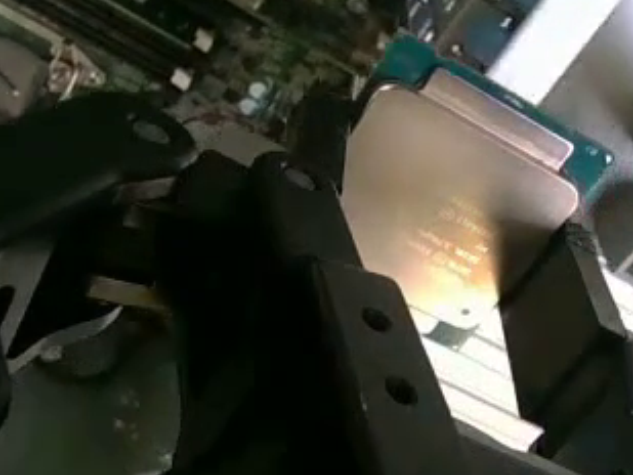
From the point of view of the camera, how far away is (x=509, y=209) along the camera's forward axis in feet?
0.461

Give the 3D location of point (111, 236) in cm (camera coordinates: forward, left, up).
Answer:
(10.3, 2.5, 0.0)

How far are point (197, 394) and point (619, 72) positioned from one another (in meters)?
0.330

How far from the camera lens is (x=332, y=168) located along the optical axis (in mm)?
123

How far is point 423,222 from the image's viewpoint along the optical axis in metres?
0.143

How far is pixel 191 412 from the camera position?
3.93 inches

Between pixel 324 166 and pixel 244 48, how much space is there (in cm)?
25.3

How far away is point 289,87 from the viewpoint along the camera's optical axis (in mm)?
372

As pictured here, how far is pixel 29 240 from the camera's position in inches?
3.46

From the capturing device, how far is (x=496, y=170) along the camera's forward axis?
0.448 ft

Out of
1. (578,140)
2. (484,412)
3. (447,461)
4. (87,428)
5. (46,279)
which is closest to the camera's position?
(447,461)

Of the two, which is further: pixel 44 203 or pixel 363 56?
pixel 363 56

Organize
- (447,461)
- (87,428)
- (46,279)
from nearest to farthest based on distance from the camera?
1. (447,461)
2. (46,279)
3. (87,428)

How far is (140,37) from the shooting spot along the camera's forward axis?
0.361 m

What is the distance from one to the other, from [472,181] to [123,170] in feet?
0.205

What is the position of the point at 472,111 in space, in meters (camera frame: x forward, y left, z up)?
(0.132, -0.026, 0.021)

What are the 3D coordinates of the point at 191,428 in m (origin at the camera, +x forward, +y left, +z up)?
(0.099, 0.014, -0.023)

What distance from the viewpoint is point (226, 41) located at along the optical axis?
1.186ft

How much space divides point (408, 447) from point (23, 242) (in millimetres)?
45

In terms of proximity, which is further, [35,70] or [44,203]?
[35,70]

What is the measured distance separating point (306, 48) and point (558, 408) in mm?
265

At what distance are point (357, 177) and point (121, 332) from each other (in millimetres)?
327

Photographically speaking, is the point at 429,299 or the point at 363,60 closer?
the point at 429,299
